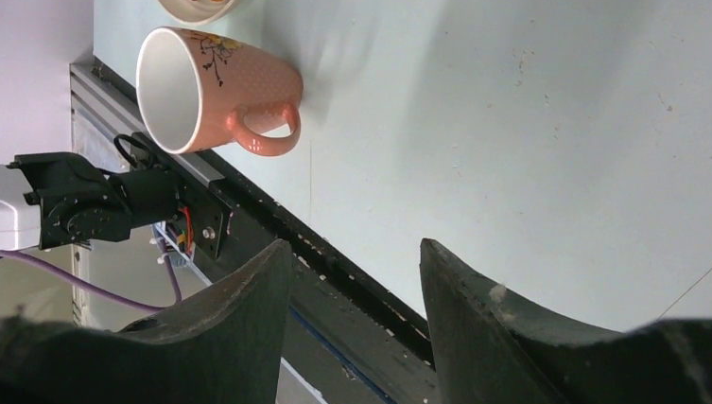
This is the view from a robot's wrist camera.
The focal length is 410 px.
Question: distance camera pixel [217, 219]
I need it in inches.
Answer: Maybe 16.9 inches.

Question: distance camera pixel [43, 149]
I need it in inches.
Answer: Maybe 25.3 inches.

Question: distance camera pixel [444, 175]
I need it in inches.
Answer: Maybe 10.6 inches.

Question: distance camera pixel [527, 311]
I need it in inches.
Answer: Maybe 3.3 inches.

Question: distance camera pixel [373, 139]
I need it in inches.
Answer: Maybe 11.8 inches.

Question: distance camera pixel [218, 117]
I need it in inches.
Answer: Maybe 10.3 inches.

